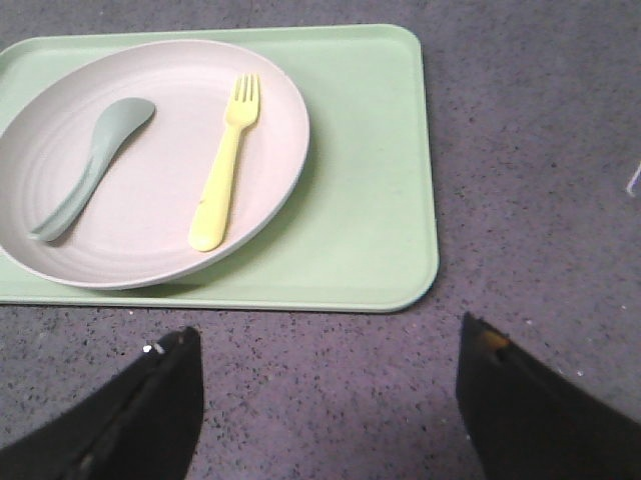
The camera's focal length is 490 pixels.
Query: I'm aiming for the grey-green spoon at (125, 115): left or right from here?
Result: left
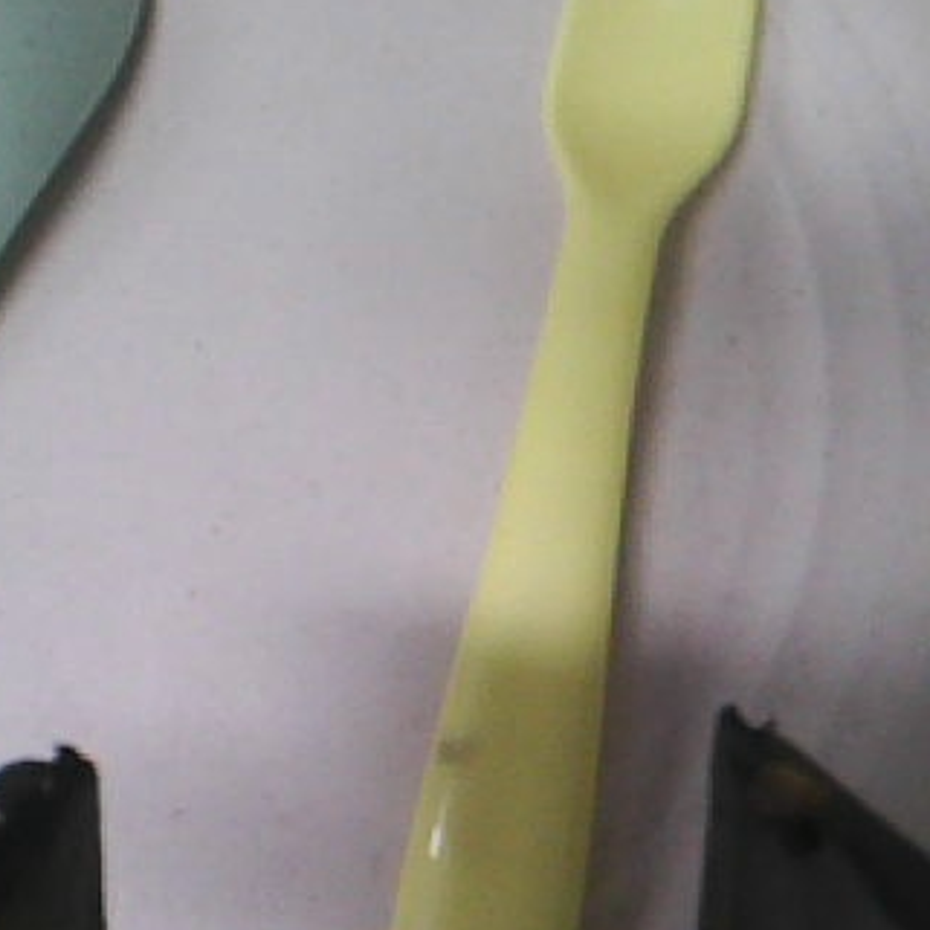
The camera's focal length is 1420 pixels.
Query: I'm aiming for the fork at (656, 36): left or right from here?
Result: right
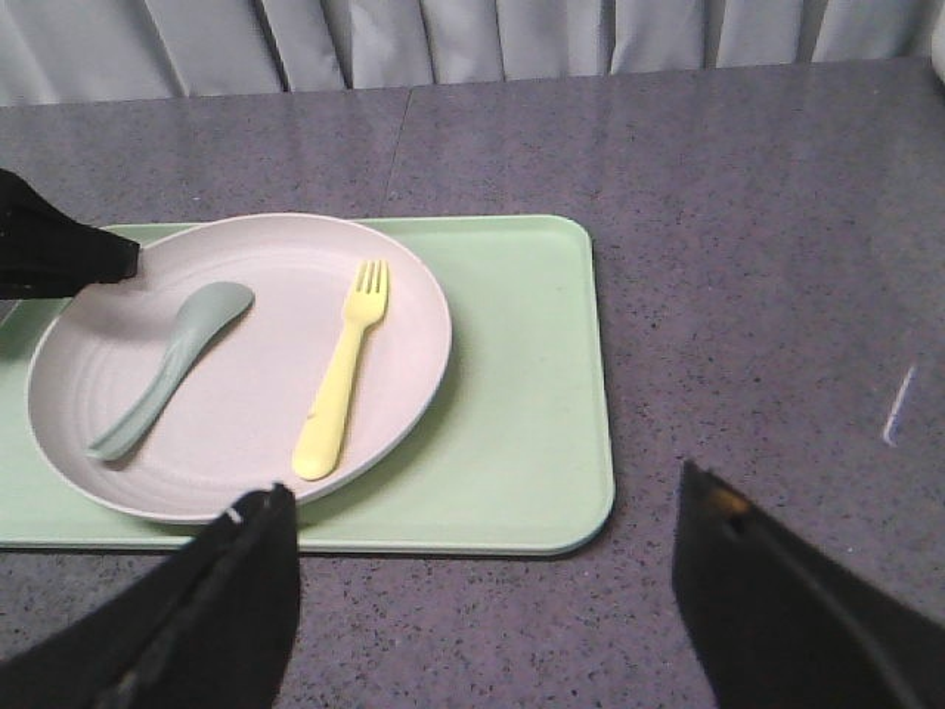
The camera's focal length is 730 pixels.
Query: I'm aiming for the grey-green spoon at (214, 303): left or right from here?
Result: left
